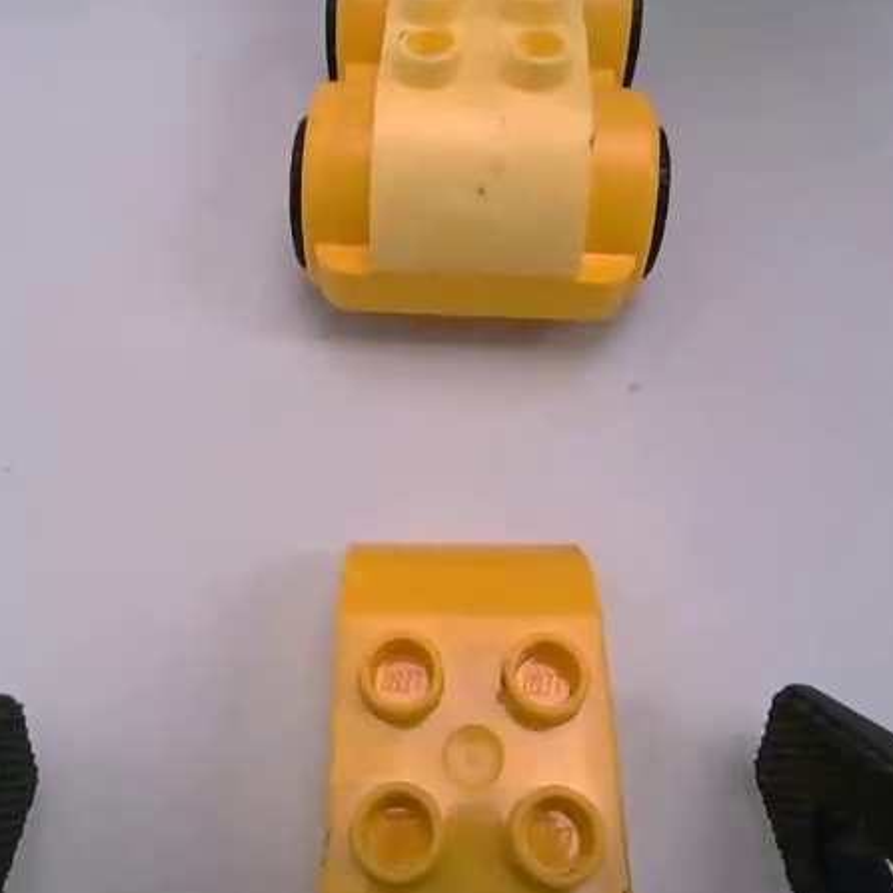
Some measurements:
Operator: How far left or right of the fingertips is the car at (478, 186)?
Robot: right 12 mm
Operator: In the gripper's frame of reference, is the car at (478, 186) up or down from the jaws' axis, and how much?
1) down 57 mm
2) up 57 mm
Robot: 2
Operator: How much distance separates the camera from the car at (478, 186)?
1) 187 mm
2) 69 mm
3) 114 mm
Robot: 3
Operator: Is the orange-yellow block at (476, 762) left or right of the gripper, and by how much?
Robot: right 8 mm
